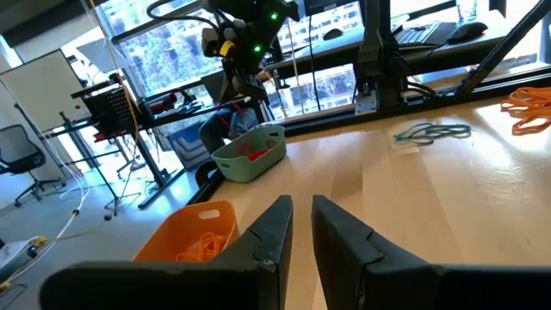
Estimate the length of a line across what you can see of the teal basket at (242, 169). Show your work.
Real size ≈ 15.8 cm
Opposite edges: (222, 172), (284, 135)
Apparent size = sqrt((284 - 222)^2 + (172 - 135)^2) = 72 px
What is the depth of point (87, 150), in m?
3.785
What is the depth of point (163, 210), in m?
2.393
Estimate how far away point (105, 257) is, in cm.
198.2
